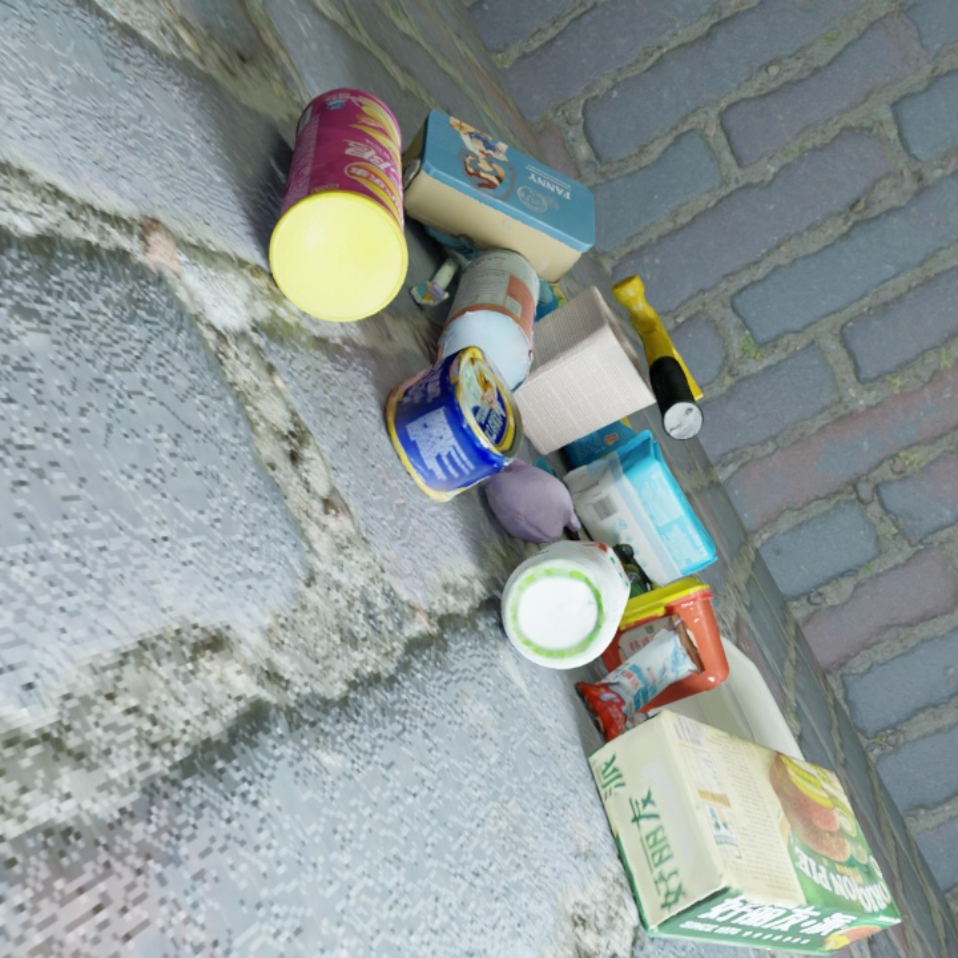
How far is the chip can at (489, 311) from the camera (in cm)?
95.6
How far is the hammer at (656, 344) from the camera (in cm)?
104.7
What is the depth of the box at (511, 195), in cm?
105.9
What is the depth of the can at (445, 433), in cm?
74.7
